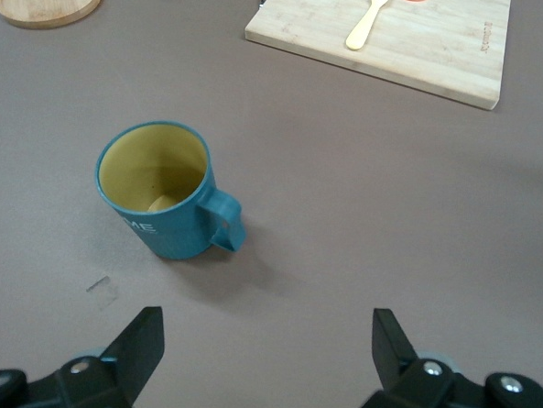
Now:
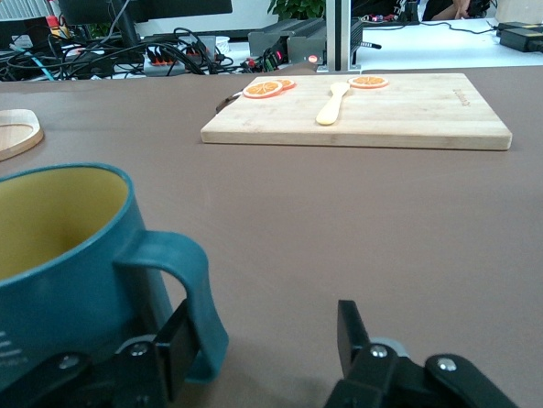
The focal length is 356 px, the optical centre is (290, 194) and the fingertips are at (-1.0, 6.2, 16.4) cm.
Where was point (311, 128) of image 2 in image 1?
[339, 51]
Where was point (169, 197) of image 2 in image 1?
[217, 100]
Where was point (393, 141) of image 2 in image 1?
[403, 80]
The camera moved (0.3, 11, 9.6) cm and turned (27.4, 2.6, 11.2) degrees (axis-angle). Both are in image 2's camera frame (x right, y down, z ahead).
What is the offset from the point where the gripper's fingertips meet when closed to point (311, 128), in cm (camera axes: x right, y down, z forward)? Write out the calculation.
Match in image 1: (339, 51)
Lens distortion: small
Corrected for the turn = (339, 51) rotated by (-27.4, -2.6, -11.2) degrees = (309, 223)
Disparity in y = 223 - 128 = 95 px
Pixels from centre = 223 - 194 = 29 px
Depth = (focal length * move down - pixels from centre * move ahead) / disparity = (356 * 11 - 29 * 9.6) / 95 = (3916 - 278.4) / 95 = 3637.6 / 95 = 38.3 cm
Right of the camera = (x - centre x) * depth / focal length = (311 - 290) * 38.3 / 356 = 2.3 cm
Down from the camera = (y - centre y) * depth / focal length = (128 - 194) * 38.3 / 356 = -7.1 cm
From the fingertips = (right, down, depth) - fingertips = (2.3, -7.1, 38.3) - (-1.0, 6.2, 16.4) = (3.3, -13.3, 21.9) cm
Between the fingers? no
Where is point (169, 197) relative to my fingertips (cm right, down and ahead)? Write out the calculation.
Match in image 1: (217, 100)
Lens distortion: small
Corrected for the turn = (217, 100) rotated by (-27.4, -2.6, -11.2) degrees = (200, 291)
Disparity in y = 291 - 197 = 94 px
Pixels from centre = 291 - 194 = 97 px
Depth = (focal length * move down - pixels from centre * move ahead) / disparity = (356 * 11 - 97 * 9.6) / 94 = (3916 - 931.2) / 94 = 2984.8 / 94 = 31.8 cm
Right of the camera = (x - centre x) * depth / focal length = (169 - 290) * 31.8 / 356 = -10.8 cm
Down from the camera = (y - centre y) * depth / focal length = (197 - 194) * 31.8 / 356 = 0.3 cm
From the fingertips = (right, down, depth) - fingertips = (-10.8, 0.3, 31.8) - (-1.0, 6.2, 16.4) = (-9.8, -5.9, 15.4) cm
Between the fingers? no
